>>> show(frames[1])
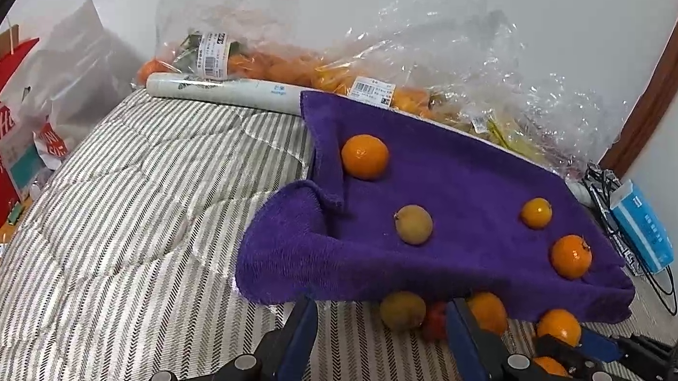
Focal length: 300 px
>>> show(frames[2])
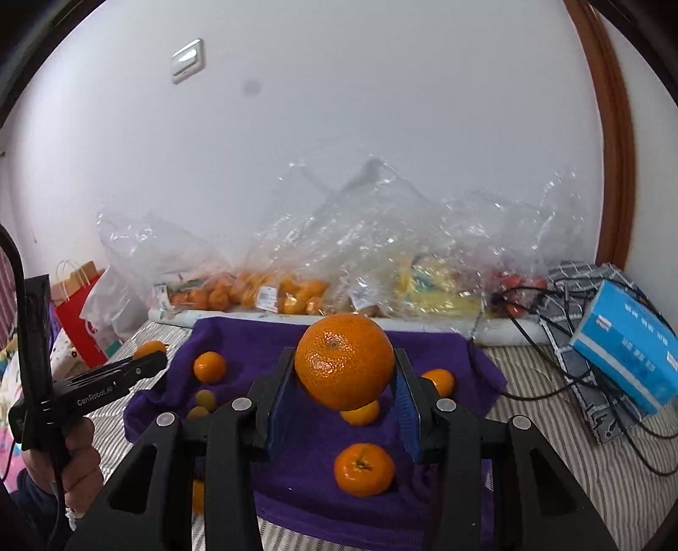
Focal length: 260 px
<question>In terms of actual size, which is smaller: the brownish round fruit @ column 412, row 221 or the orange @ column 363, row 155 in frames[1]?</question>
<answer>The brownish round fruit.</answer>
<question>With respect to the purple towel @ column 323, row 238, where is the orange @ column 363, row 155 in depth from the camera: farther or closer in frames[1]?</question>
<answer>Farther.</answer>
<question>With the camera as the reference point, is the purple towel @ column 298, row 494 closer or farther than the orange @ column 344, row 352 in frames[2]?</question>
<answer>Farther.</answer>
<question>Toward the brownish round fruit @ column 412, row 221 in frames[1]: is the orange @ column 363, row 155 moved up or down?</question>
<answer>Down.</answer>
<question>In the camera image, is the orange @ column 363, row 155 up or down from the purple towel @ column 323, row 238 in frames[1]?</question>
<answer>Up.</answer>
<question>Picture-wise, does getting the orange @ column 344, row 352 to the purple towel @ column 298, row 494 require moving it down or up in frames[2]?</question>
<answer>Down.</answer>
